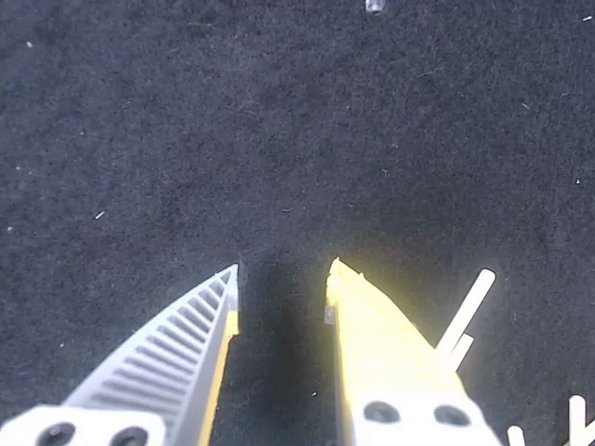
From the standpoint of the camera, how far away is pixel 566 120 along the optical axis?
169 mm

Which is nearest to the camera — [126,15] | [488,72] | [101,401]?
[101,401]

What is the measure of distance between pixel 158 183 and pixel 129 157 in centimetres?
1.2

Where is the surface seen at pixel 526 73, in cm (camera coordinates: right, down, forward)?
(9.3, -5.5, 16.4)

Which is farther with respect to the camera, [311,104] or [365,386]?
[311,104]

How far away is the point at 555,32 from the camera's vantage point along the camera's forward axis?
16.6cm

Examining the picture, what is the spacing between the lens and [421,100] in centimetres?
15.5

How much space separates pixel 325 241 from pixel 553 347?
0.109 metres

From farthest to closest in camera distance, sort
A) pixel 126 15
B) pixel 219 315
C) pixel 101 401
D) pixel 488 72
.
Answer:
1. pixel 488 72
2. pixel 126 15
3. pixel 219 315
4. pixel 101 401

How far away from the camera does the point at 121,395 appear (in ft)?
0.264

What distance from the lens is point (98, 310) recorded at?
136 mm

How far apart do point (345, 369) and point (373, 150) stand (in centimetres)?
8.8

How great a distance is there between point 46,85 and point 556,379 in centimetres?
21.9

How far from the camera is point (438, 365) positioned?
0.087 m

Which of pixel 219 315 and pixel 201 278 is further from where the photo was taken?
pixel 201 278

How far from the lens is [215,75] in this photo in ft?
0.452

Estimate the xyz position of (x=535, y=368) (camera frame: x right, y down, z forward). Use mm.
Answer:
(101, 62, 174)

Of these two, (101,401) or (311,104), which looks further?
(311,104)

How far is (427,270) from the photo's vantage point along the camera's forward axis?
160 mm

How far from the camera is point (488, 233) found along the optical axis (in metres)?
0.165

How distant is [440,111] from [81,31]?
12.3cm

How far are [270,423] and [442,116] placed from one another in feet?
0.419

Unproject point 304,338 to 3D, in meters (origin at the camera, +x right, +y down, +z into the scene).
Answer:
(0.006, 0.043, 0.151)
